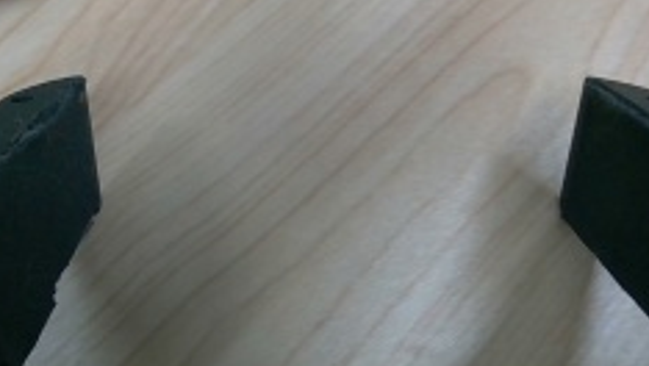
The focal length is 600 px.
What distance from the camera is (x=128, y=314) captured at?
9.7 centimetres

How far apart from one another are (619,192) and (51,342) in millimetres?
87

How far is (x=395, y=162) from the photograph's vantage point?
4.26 inches

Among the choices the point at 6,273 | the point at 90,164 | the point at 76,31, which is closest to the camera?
the point at 6,273

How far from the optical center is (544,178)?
0.11 metres

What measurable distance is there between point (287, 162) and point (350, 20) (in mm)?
33

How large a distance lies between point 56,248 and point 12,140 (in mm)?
16

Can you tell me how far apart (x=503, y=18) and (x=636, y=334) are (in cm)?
6.2

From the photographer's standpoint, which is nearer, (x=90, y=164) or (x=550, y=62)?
(x=90, y=164)

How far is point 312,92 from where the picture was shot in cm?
11.2

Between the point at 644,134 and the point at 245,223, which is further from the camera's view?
the point at 245,223

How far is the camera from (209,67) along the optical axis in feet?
0.37

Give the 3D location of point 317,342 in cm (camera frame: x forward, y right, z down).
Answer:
(9.7, -0.1, 2.5)

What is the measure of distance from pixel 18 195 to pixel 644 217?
7.8 centimetres

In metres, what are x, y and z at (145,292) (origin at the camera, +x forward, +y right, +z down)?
(0.098, -0.029, 0.018)

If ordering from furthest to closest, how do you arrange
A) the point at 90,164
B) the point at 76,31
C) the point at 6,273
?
the point at 76,31 → the point at 90,164 → the point at 6,273

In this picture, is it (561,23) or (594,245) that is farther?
(561,23)

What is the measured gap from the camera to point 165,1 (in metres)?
0.12

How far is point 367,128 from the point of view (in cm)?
11.0

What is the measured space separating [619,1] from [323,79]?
0.210 ft

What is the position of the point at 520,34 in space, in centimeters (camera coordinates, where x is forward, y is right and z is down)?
(11.9, 3.8, -2.9)

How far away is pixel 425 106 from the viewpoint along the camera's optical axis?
112 mm

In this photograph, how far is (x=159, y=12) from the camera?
11.6 centimetres
